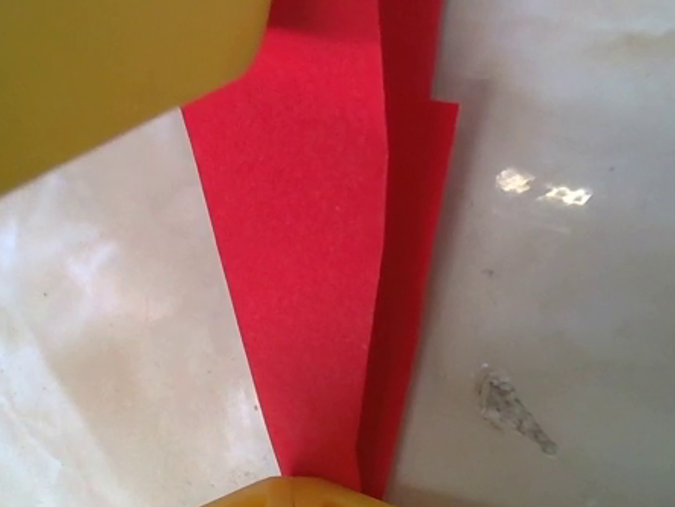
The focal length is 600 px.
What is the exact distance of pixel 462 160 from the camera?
0.078m

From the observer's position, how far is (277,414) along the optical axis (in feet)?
0.302

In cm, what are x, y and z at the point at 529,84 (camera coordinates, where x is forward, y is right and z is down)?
(7.4, 2.3, -2.0)

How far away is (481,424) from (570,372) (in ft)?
0.044

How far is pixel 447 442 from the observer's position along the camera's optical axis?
0.081m

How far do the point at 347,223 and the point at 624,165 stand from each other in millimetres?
35

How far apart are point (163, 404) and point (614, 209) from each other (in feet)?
0.260

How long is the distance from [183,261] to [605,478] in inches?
2.77

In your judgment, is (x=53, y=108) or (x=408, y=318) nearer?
(x=53, y=108)

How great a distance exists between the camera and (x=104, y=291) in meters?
0.112

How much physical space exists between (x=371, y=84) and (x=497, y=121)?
0.017 meters

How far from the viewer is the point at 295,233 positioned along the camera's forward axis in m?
0.089

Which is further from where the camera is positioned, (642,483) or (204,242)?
(204,242)

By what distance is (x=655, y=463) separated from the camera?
6.9cm

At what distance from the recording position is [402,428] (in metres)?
0.084

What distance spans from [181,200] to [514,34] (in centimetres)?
5.7

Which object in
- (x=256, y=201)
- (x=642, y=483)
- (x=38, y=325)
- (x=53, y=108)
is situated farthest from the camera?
(x=38, y=325)

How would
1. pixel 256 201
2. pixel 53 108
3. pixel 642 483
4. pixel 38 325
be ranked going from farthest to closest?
pixel 38 325, pixel 256 201, pixel 642 483, pixel 53 108

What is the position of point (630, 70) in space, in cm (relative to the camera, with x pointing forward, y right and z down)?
(6.9, 3.2, -2.0)

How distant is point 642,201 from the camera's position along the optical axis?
0.069 metres

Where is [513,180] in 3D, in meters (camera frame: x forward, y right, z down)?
(0.075, 0.021, -0.009)

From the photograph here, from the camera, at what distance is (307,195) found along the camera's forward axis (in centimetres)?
8.7
